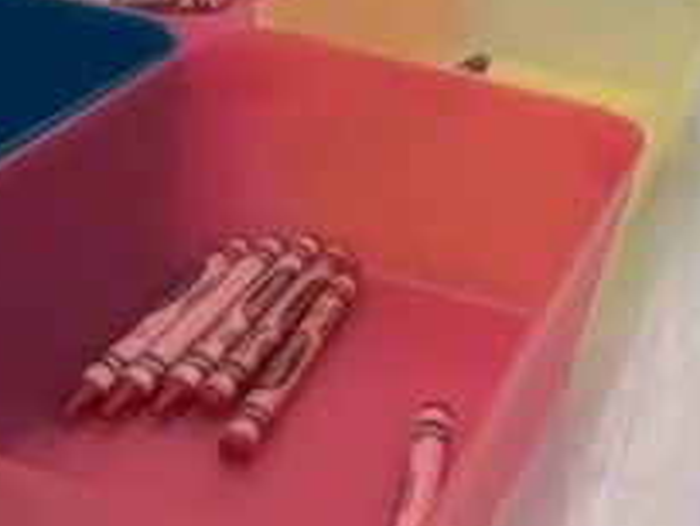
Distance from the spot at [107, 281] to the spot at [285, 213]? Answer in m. 0.066 metres or so.
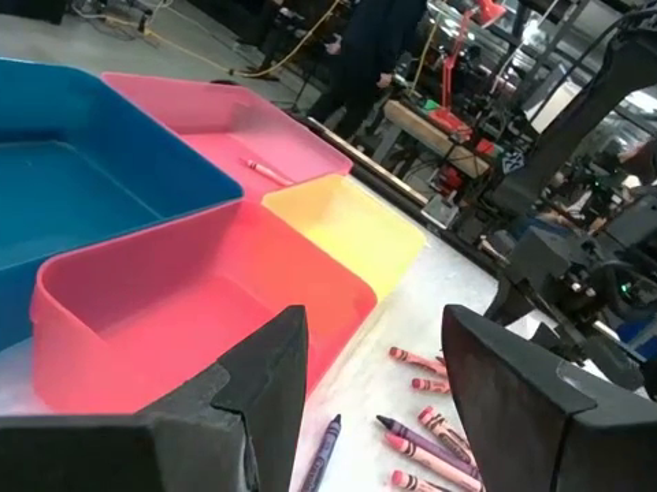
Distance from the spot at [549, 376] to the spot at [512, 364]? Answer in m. 0.006 metres or so.
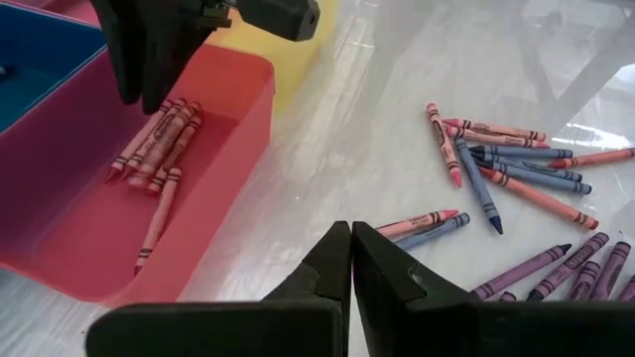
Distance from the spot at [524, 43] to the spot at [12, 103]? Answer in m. 0.560 metres or so.
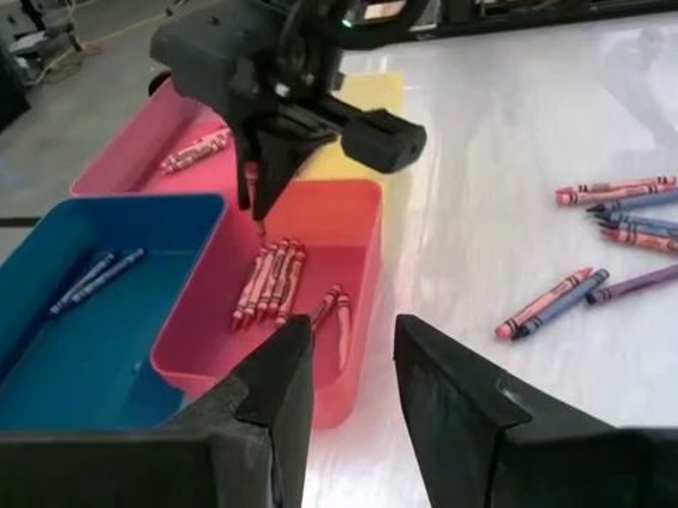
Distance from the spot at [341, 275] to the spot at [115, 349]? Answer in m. 0.201 metres or so.
